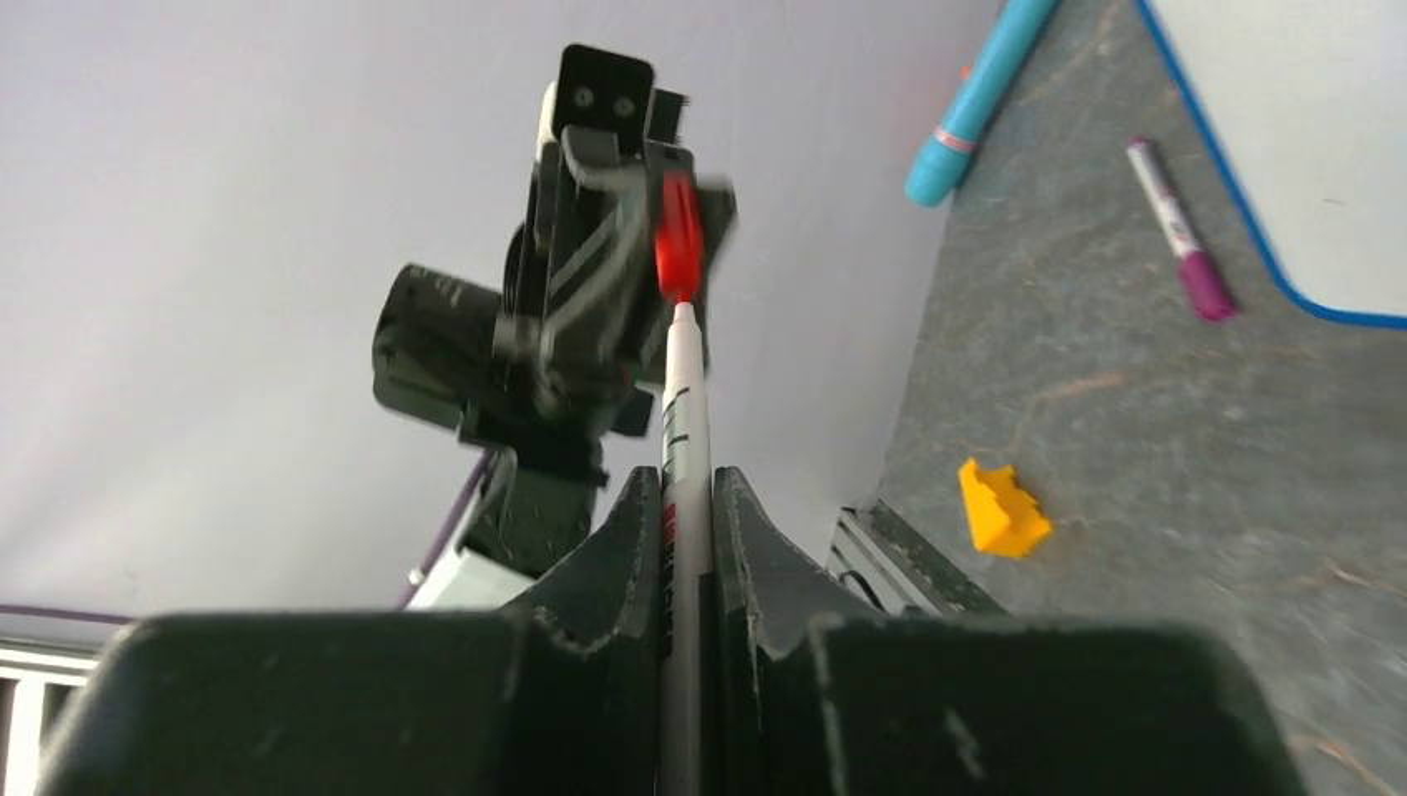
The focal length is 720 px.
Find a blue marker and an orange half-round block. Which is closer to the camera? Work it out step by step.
Blue marker: at (939, 165), depth ≈ 64.0 cm
Orange half-round block: at (1009, 523), depth ≈ 44.3 cm
Depths: 44.3 < 64.0
Closer: orange half-round block
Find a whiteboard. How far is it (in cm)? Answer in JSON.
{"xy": [1286, 65], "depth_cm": 22.3}
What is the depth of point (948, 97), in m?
0.722
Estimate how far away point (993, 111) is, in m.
0.608
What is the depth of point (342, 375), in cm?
71.9
